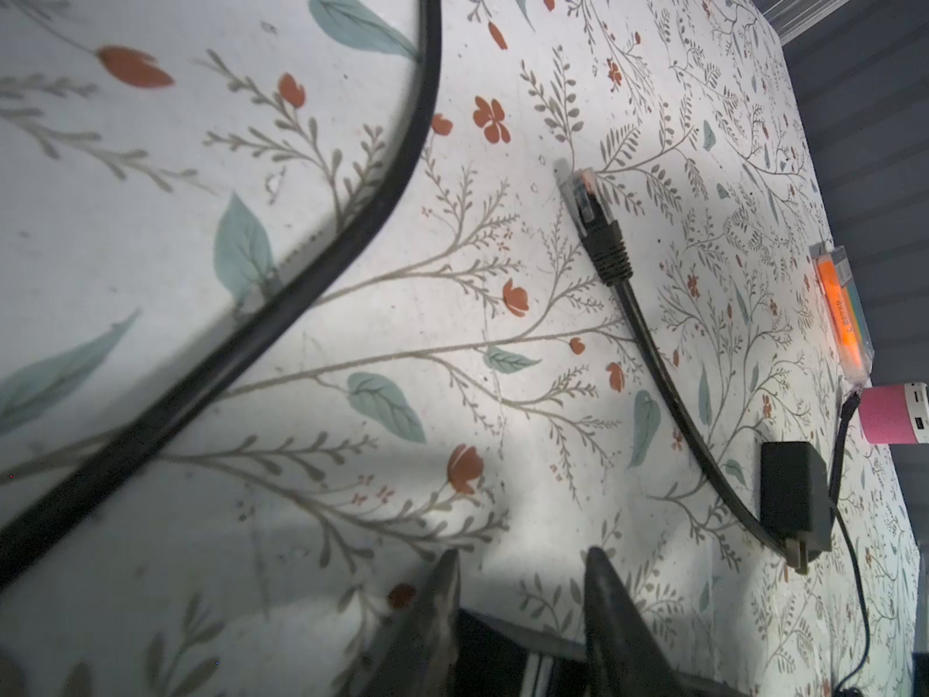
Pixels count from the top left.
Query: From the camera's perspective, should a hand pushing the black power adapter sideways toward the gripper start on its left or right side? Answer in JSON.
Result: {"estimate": "right"}
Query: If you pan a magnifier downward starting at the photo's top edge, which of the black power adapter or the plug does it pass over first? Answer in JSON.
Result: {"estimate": "the plug"}
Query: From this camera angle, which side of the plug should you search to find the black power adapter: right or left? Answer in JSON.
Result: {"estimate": "right"}
